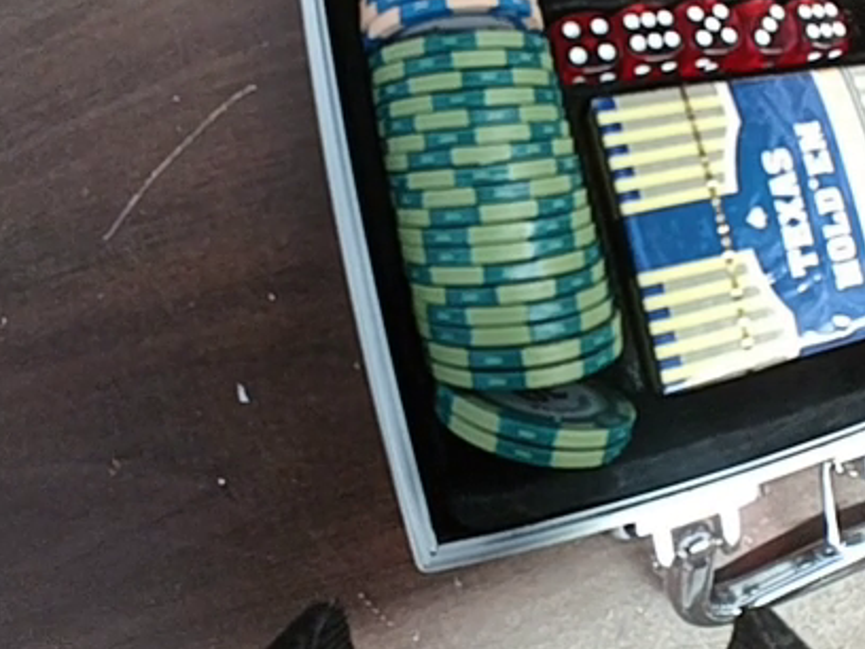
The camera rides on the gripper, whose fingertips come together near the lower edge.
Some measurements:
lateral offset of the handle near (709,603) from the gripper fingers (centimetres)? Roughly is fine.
right: 4 centimetres

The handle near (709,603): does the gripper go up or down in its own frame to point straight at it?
down

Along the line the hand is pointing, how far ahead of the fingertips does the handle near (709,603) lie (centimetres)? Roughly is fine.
4 centimetres

